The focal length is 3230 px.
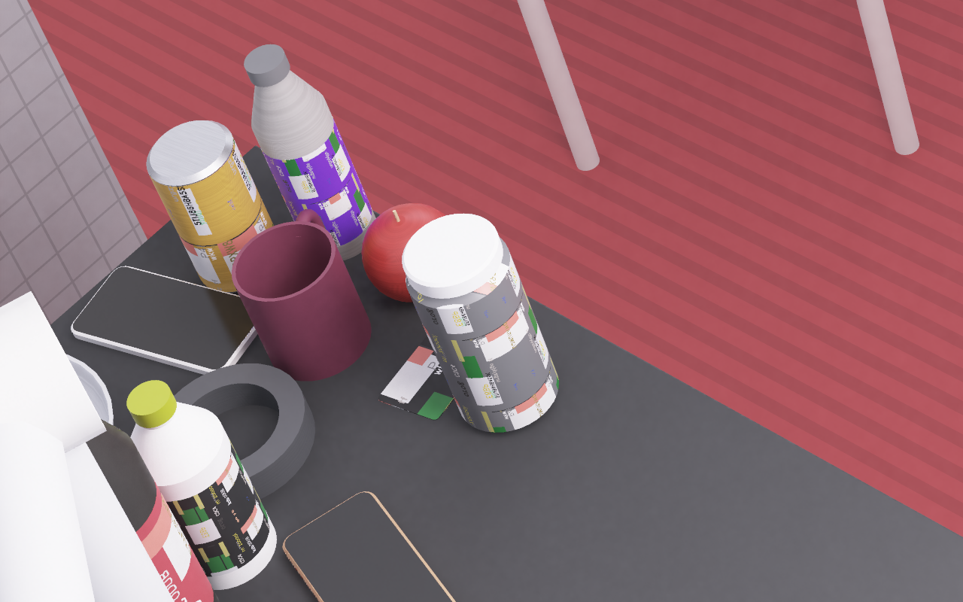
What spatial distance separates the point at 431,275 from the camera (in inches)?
83.28

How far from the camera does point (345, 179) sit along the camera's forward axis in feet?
7.663

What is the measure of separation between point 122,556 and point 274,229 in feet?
1.566

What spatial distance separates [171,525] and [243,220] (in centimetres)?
33.8

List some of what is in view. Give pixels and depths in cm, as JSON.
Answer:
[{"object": "jar", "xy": [480, 323], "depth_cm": 213.0}, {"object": "mug", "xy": [302, 299], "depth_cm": 224.2}]

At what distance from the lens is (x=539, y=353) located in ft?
7.168

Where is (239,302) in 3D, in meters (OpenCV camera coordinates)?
(-0.177, 0.001, 2.364)

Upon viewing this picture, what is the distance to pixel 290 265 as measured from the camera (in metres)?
2.318

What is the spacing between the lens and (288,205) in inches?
92.57

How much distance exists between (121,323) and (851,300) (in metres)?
1.319

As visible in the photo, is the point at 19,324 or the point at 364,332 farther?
the point at 364,332

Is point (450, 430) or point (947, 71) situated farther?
point (947, 71)

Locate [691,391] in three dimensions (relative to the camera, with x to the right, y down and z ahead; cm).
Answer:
(14.3, 6.2, 219.1)

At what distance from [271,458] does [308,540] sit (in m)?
0.072

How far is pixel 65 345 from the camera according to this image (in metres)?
2.397

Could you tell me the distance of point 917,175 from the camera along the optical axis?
142.56 inches

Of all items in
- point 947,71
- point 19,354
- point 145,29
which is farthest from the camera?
point 145,29

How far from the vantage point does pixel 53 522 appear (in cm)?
173.5
